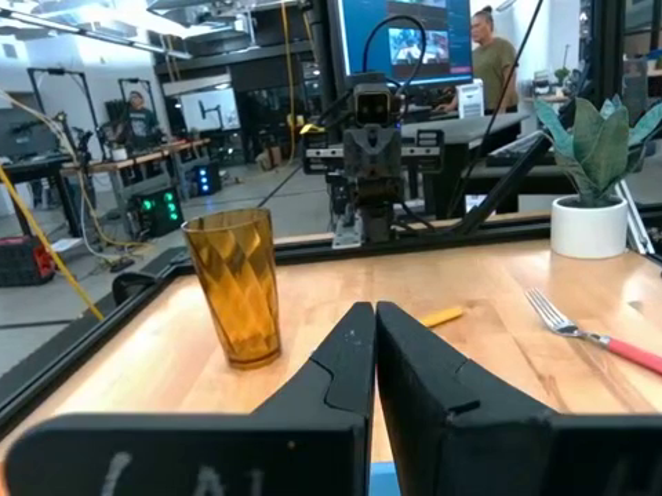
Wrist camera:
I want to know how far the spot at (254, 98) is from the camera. Looks like 223.1 in.
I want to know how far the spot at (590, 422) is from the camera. Looks like 1.4 in.
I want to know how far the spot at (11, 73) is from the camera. Looks like 189.8 in.
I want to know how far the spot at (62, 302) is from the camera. Looks like 126.2 in.
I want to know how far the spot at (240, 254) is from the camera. Looks like 17.3 in.
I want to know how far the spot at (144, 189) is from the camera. Looks like 180.4 in.
